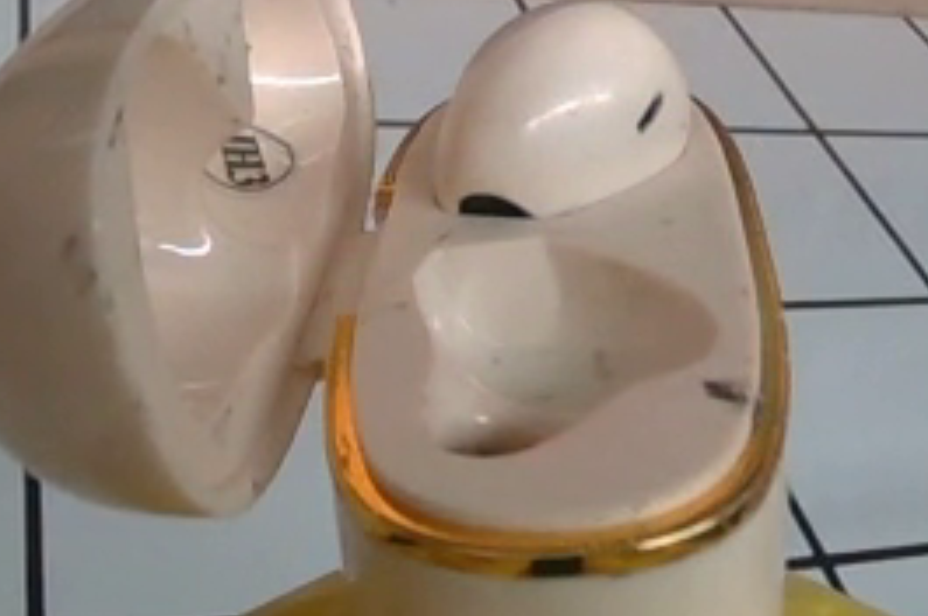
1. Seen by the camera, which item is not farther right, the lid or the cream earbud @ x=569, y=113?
the lid
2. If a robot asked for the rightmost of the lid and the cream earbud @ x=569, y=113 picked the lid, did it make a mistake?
yes
